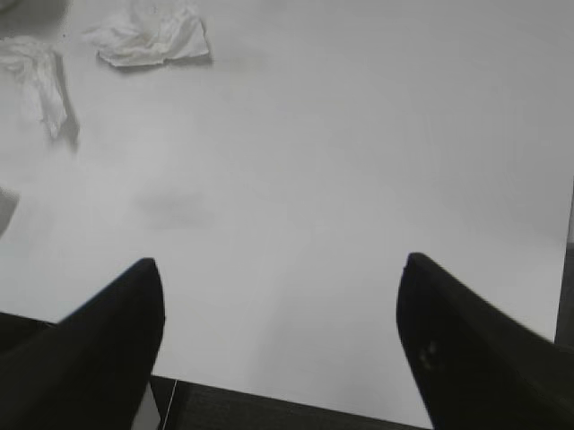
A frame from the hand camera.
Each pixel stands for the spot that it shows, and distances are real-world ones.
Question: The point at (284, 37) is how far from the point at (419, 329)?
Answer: 36.6 centimetres

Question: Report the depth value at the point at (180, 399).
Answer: 91.6 centimetres

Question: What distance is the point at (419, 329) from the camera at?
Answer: 10.7 centimetres

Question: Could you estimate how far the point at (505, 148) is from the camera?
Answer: 44.1 centimetres

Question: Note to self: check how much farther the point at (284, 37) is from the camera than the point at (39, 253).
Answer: 5.7 centimetres

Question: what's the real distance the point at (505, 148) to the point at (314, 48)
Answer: 21.4 centimetres

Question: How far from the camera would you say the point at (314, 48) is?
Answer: 42.3 centimetres

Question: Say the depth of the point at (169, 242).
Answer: 37.9 centimetres

